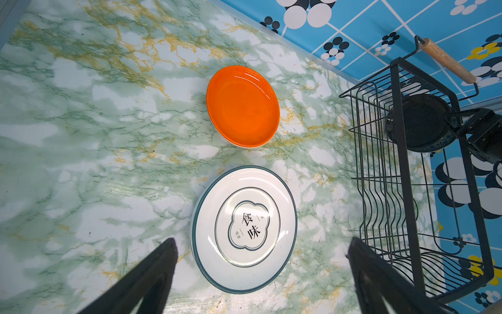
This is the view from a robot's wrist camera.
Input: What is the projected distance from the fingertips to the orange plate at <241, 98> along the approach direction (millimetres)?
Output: 297 millimetres.
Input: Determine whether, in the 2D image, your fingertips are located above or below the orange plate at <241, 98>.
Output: Below.
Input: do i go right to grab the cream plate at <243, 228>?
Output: no
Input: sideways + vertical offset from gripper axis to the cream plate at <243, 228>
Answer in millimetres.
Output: Left: 26 millimetres, down: 157 millimetres.
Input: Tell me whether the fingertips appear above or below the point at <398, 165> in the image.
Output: Below.
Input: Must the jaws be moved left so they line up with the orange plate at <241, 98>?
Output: yes
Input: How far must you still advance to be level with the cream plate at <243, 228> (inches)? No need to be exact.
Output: About 6 inches.
